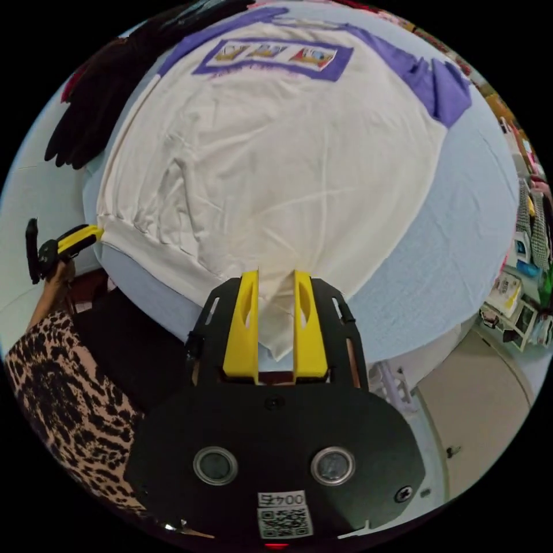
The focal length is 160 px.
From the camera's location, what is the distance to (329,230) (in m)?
0.201

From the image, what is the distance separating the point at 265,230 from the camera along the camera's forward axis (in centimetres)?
21.3

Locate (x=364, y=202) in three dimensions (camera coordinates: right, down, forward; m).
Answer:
(0.117, -0.105, 0.182)

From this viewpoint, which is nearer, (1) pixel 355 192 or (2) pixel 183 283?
(1) pixel 355 192

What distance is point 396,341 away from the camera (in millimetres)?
241

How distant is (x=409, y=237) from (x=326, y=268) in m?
0.142

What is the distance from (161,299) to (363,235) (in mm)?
389

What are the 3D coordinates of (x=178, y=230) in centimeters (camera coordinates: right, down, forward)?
(-16.3, -8.2, 22.7)

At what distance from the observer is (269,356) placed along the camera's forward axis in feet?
0.925

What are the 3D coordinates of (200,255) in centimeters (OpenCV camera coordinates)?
(-12.2, -4.0, 23.4)

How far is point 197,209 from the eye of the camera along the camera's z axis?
21.3 centimetres

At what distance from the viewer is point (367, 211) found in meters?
0.184

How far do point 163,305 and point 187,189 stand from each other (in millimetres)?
238

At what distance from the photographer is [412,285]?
0.679 feet

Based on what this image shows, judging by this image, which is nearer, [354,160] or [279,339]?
[354,160]

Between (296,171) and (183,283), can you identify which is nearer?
(296,171)

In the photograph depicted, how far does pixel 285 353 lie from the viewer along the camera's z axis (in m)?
0.255

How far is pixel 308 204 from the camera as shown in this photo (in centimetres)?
19.6

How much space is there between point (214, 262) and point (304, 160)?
196 mm

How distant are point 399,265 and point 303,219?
0.532 ft

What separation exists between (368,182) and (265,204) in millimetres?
146
